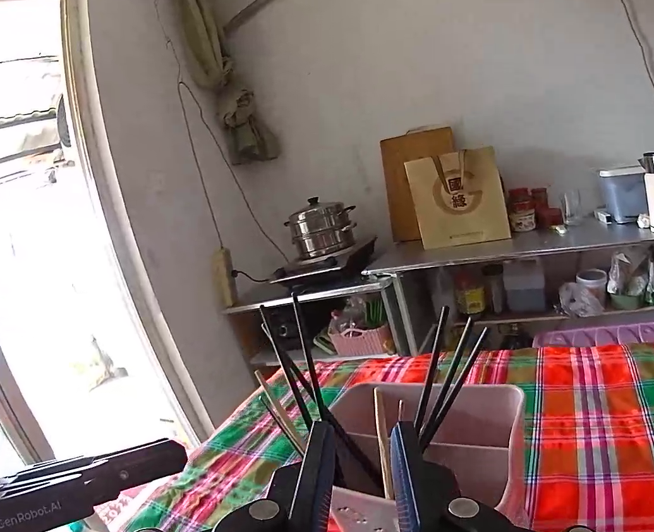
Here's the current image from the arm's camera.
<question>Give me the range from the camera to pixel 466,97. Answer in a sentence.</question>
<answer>The depth of pixel 466,97 is 1.387 meters.</answer>
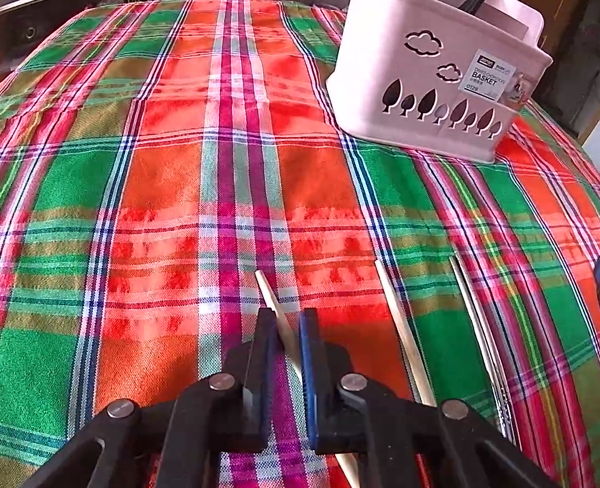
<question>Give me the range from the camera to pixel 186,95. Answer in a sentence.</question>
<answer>The depth of pixel 186,95 is 0.206 meters.</answer>
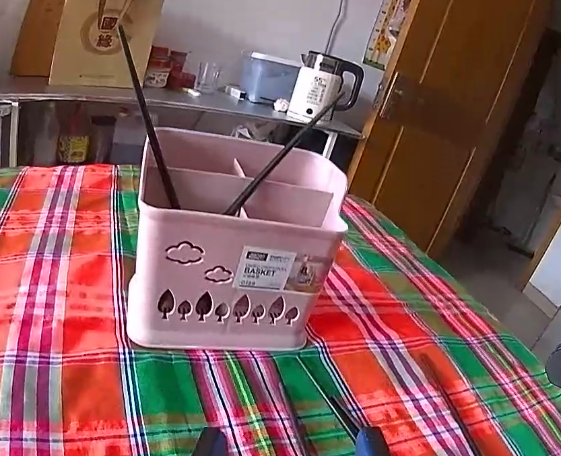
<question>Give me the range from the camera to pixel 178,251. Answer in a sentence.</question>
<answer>The depth of pixel 178,251 is 0.264 meters.</answer>
